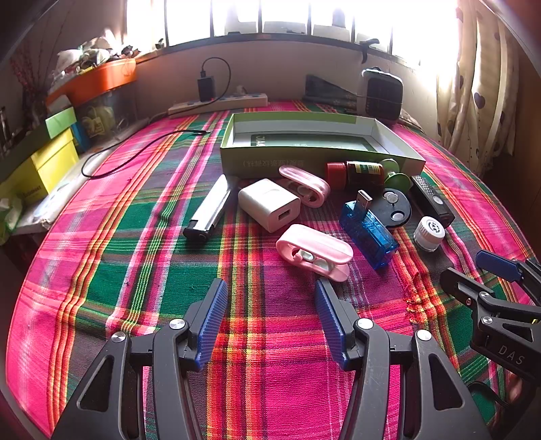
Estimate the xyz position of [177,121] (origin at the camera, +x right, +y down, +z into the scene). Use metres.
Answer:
(-0.213, -0.249, 0.398)

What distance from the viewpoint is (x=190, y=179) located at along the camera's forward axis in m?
0.214

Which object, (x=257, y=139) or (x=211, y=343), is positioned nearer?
(x=211, y=343)

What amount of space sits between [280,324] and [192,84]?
0.640 m

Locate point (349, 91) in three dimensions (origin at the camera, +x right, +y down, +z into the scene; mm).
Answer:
(221, -387, 459)

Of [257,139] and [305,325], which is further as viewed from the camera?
[257,139]

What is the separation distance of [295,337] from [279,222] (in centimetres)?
8.4

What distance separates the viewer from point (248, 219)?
6.65 inches

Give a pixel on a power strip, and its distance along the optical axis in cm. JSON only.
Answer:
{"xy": [220, 103], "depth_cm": 43.2}

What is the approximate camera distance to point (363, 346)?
2.55 inches

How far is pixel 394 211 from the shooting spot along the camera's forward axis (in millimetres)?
152

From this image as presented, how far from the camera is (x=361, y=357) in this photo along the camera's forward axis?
0.196 feet

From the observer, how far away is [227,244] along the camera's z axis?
15.1 cm

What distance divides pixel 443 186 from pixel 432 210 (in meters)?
0.123

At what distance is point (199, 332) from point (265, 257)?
7.9cm

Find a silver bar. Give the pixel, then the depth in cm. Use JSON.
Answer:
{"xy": [210, 212], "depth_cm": 16.2}

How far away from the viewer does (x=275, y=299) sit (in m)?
0.121

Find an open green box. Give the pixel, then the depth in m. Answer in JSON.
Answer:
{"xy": [314, 159], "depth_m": 0.192}

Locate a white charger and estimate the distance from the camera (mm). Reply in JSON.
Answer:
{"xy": [269, 205], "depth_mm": 149}

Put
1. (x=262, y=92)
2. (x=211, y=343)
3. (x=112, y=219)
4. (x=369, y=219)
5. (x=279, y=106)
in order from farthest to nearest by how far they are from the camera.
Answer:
(x=262, y=92)
(x=279, y=106)
(x=112, y=219)
(x=369, y=219)
(x=211, y=343)

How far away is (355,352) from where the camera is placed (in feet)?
0.206

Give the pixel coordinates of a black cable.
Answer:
[142,149]

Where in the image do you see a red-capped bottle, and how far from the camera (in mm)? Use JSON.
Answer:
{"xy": [358, 173], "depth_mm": 172}
